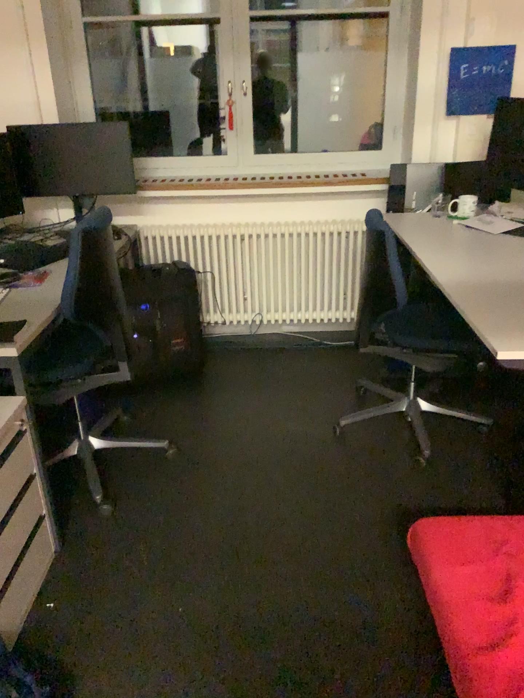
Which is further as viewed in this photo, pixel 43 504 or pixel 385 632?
pixel 43 504

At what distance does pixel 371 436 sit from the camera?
8.39ft

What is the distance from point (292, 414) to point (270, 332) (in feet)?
2.76

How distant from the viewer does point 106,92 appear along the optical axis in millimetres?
3410

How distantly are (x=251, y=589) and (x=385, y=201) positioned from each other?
192cm

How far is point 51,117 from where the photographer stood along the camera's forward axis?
2.93 metres

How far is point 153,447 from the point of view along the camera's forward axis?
2.45 meters

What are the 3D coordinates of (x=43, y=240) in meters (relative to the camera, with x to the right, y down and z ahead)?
(-0.92, -0.43, 2.47)

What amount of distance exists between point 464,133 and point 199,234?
58.5 inches

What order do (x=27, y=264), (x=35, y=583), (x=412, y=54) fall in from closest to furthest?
(x=35, y=583) → (x=27, y=264) → (x=412, y=54)

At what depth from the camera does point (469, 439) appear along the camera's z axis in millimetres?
2482

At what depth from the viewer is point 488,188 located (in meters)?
2.61

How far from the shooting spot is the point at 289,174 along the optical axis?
321 centimetres

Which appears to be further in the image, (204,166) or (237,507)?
(204,166)

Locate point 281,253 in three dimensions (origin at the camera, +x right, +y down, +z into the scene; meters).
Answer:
(0.12, -0.51, 3.39)

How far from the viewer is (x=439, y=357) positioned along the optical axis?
2.39 meters

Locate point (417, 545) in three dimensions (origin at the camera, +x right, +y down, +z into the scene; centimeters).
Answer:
(40, 52, 147)

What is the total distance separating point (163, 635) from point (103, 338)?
1048mm

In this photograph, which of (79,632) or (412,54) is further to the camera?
(412,54)

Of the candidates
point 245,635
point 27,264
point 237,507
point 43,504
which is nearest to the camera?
point 245,635

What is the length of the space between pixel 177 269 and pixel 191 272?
0.30 ft

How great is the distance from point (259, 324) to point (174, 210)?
0.83 meters

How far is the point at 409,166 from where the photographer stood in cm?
288
